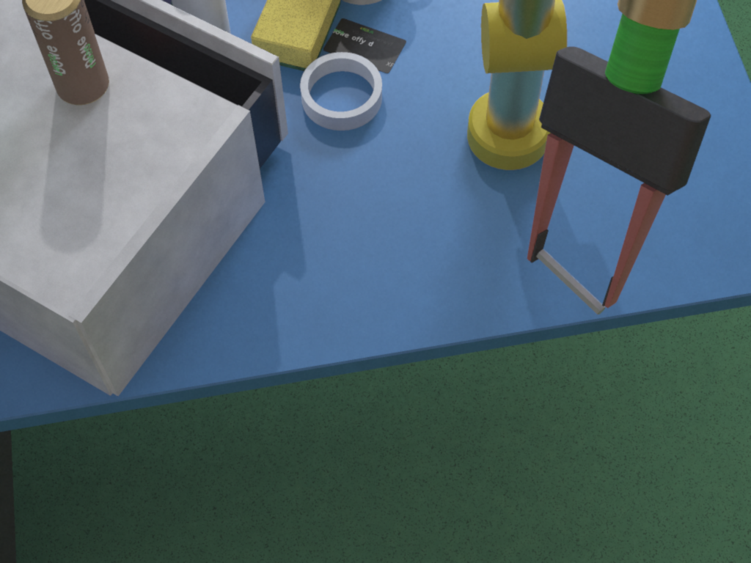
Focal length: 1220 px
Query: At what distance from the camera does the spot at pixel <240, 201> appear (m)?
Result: I'd estimate 1.28 m.
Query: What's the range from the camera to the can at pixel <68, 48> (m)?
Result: 1.12 m or so.
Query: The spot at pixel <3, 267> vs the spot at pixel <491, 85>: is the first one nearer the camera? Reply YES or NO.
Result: YES
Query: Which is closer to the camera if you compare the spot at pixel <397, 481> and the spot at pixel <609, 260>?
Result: The spot at pixel <609, 260> is nearer the lens.
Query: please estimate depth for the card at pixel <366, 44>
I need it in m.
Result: Close to 1.45 m.
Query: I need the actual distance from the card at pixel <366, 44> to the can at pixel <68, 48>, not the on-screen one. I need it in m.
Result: 0.43 m or so.
